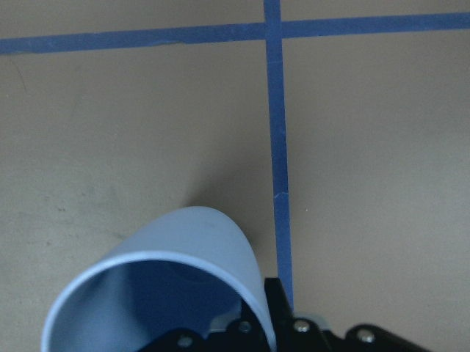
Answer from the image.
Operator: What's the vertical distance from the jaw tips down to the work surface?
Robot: 6.7cm
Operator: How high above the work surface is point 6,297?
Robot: 0.0cm
